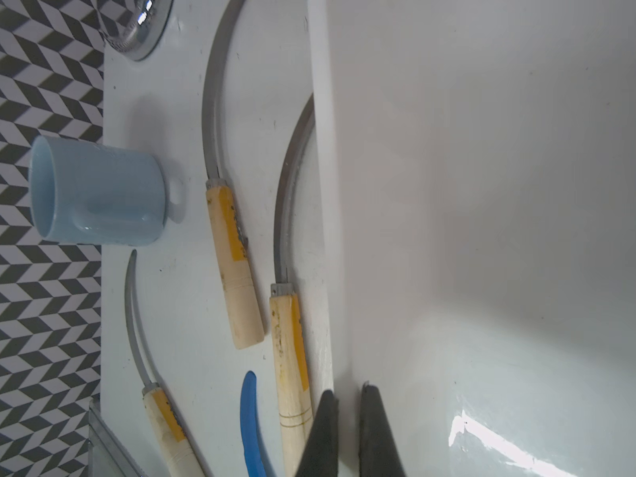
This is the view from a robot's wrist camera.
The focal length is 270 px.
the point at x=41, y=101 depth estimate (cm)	38.5
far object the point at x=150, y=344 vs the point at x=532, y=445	point at x=150, y=344
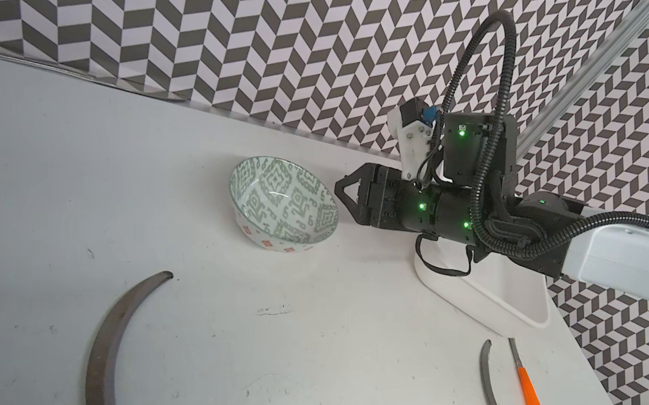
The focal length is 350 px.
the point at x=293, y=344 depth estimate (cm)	37.3
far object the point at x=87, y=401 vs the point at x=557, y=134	point at x=557, y=134
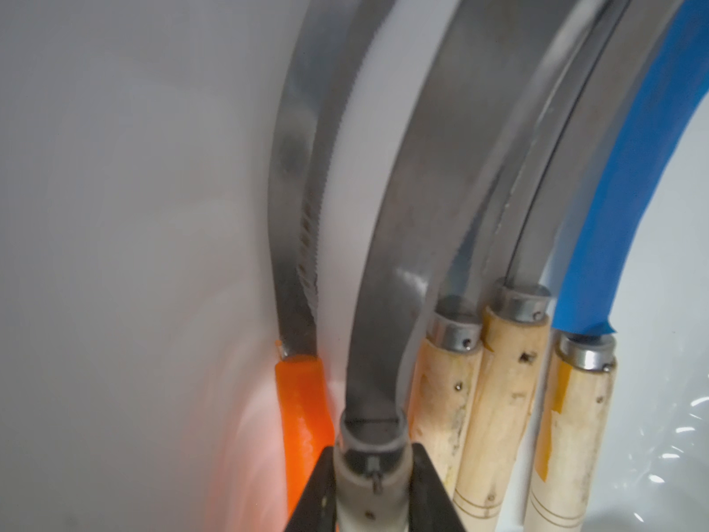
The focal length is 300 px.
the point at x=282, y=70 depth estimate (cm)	7.8
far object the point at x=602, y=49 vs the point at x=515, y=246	point at x=515, y=246
